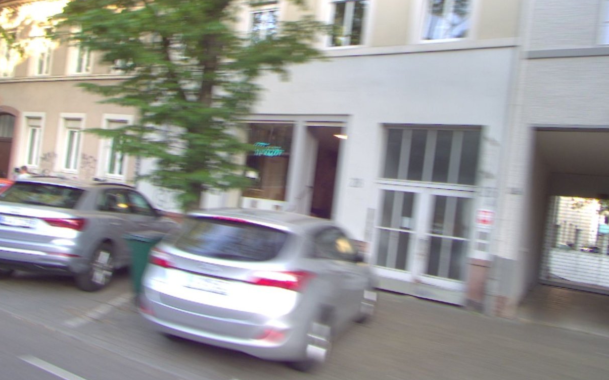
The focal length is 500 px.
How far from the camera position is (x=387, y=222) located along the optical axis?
1210cm

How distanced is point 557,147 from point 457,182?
295 cm

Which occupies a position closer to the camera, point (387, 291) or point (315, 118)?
point (387, 291)

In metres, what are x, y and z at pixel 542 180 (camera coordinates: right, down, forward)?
(6.35, -0.23, 13.50)

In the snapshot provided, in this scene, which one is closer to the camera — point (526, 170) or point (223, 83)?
point (223, 83)

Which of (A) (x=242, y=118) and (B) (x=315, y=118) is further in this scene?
(B) (x=315, y=118)

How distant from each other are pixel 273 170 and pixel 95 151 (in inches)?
218

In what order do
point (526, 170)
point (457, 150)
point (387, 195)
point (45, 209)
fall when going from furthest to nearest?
point (387, 195) → point (457, 150) → point (526, 170) → point (45, 209)

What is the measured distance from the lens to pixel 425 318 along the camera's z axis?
8.34m

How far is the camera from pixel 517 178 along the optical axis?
9.36 meters

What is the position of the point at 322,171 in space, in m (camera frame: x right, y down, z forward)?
(0.63, -0.60, 17.27)

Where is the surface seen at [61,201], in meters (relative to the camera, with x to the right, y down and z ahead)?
(-3.40, 0.15, 6.88)

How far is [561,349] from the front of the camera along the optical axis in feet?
23.5

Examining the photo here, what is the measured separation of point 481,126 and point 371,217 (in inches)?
111

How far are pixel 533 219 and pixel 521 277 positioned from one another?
5.83 feet

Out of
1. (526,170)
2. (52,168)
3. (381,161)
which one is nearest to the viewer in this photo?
(526,170)

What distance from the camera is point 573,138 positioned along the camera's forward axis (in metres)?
10.2

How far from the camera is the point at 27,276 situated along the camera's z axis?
7828 millimetres

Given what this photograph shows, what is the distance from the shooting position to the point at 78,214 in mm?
6830

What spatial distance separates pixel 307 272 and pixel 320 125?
7.33 m

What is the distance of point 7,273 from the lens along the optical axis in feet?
24.5

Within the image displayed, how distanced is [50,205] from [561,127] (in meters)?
8.64

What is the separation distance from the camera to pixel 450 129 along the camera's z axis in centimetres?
1030
